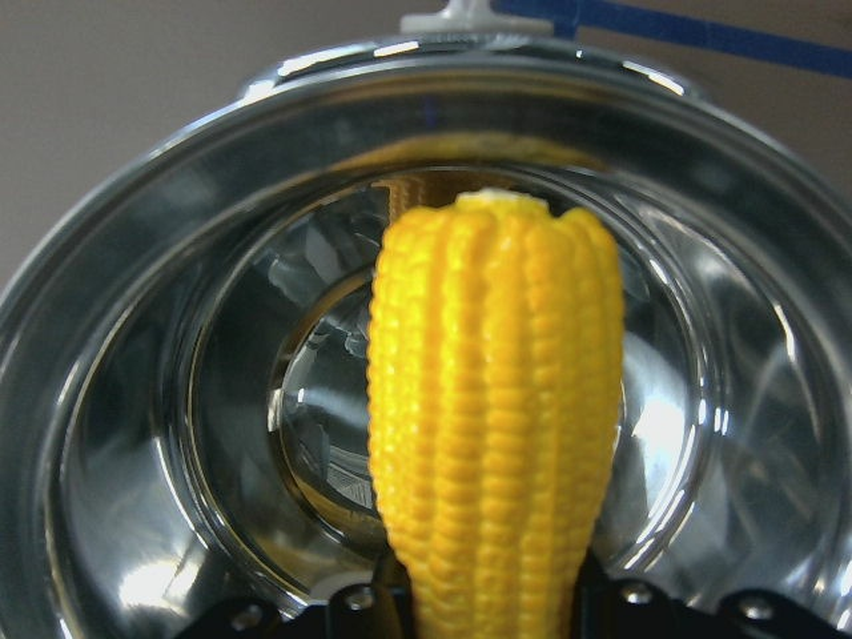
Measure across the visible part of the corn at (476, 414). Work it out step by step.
True span ~ 4.9 cm
Endpoints: (370, 414), (617, 414)
Span in pixels = 617 - 370 = 247 px
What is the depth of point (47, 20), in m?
0.23
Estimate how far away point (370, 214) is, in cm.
19.0
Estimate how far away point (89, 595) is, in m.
0.17
